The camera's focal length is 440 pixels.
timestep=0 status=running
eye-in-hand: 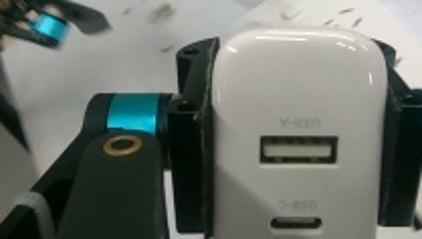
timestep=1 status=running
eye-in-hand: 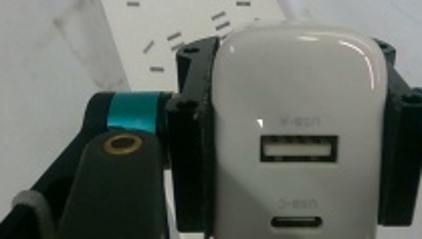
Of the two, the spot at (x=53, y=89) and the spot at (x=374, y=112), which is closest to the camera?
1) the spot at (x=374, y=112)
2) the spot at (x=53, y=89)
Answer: 1
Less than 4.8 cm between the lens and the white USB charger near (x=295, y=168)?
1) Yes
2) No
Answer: 2
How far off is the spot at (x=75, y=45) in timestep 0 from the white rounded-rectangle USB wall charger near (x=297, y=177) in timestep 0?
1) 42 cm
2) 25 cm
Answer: 1
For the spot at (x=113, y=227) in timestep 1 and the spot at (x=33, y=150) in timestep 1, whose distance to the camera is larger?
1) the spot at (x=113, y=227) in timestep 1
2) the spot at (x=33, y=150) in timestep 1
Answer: 2
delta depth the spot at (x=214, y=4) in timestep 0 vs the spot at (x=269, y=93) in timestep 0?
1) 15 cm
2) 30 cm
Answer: 2
